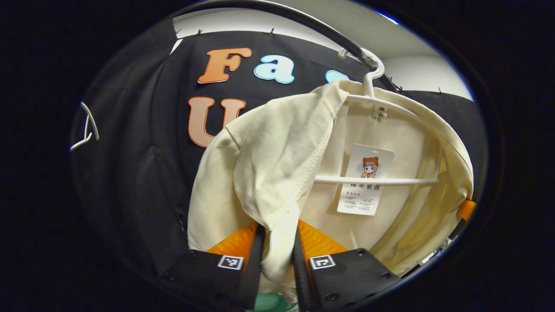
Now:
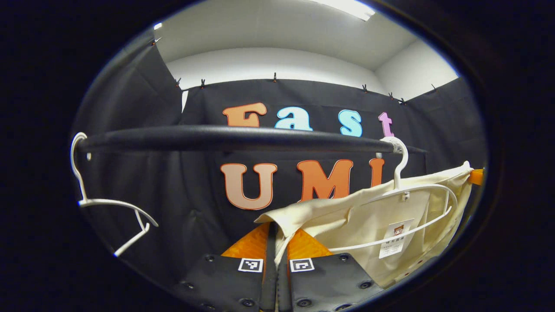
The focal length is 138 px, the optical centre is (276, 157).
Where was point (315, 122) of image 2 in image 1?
[299, 73]
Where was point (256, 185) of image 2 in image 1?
[220, 120]
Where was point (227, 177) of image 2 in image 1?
[193, 111]
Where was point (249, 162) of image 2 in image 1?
[218, 96]
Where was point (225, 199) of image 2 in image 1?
[186, 136]
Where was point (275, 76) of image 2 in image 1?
[272, 30]
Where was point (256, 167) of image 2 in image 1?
[223, 101]
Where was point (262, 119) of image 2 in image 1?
[244, 61]
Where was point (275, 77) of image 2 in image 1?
[271, 31]
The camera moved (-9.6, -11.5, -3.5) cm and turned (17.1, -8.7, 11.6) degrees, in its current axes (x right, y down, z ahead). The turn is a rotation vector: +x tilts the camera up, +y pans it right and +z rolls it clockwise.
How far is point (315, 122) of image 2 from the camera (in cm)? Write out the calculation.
In image 1: (299, 73)
Lens distortion: too large to triangulate
Estimated depth ~ 81.5 cm
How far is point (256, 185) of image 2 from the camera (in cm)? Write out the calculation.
In image 1: (220, 120)
Lens distortion: too large to triangulate
Estimated depth ~ 74.6 cm
